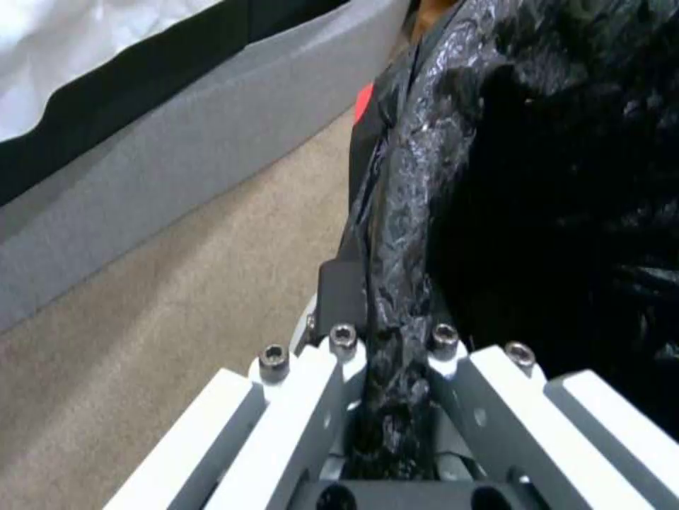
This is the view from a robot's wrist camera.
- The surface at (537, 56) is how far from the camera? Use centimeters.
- 13.6 cm
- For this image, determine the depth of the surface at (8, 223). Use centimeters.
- 37.8 cm
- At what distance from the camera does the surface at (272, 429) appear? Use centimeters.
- 7.0 cm
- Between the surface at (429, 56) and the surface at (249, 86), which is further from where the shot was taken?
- The surface at (249, 86)
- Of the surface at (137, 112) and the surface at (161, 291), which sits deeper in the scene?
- The surface at (161, 291)
